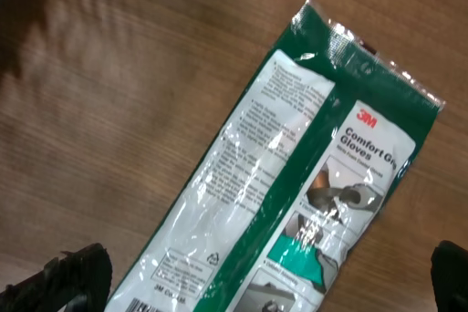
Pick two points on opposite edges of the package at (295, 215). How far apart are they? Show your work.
True size ≈ 12.7 cm
Opposite edges: (203, 156), (349, 249)
Size in pixels = √((349 - 203)² + (249 - 156)²) = 173 px
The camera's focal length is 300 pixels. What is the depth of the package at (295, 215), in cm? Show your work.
Depth = focal length × true size / size in pixels = 300 × 12.7 / 173 = 22.0 cm
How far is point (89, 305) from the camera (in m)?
0.072
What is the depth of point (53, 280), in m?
0.063
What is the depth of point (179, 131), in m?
0.216
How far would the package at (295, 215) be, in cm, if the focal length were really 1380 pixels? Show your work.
Depth = focal length × true size / size in pixels = 1380 × 12.7 / 173 = 101.3 cm
